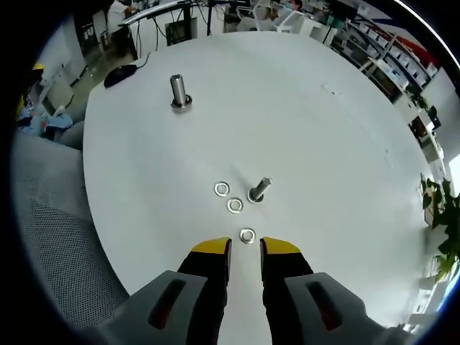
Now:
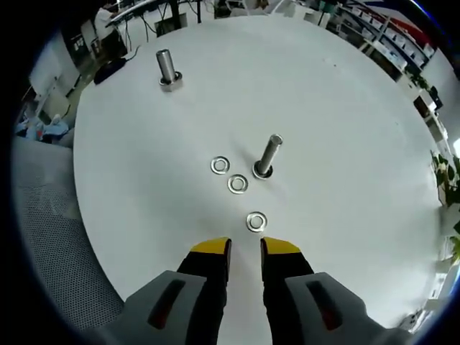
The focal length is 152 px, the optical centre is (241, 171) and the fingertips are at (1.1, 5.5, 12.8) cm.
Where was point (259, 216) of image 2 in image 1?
[250, 232]
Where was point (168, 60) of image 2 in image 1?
[181, 86]
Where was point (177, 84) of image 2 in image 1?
[187, 108]
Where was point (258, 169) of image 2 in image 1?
[252, 196]
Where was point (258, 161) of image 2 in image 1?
[253, 188]
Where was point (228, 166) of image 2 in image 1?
[228, 190]
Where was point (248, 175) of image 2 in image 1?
[244, 198]
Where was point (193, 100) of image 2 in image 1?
[201, 126]
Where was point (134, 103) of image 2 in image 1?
[145, 119]
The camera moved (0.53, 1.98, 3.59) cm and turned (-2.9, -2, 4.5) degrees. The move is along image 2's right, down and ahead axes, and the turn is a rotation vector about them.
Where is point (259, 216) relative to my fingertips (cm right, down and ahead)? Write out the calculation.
Same point in image 1: (250, 232)
Lens distortion: small
Without the rotation = (250, 232) rotated by (2.9, 2, -4.5) degrees = (260, 222)
Shift in y = 222 - 216 = 6 px, too small to triangulate
Estimated depth: about 13.6 cm
Right of the camera: about 1.7 cm
Down from the camera: about 4.2 cm
From the fingertips = (right, down, depth) - fingertips = (1.7, 4.2, 13.6) - (1.1, 5.5, 12.8) = (0.6, -1.3, 0.8) cm
Would closing now pinch that exact spot? maybe
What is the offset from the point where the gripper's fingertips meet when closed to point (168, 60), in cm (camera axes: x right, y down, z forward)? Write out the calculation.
Same point in image 1: (181, 86)
Lens distortion: too large to triangulate
Estimated depth: about 14.7 cm
Right of the camera: about -9.8 cm
Down from the camera: about -15.0 cm
From the fingertips = (right, down, depth) - fingertips = (-9.8, -15.0, 14.7) - (1.1, 5.5, 12.8) = (-10.9, -20.5, 1.9) cm
Would closing now pinch that exact spot? no
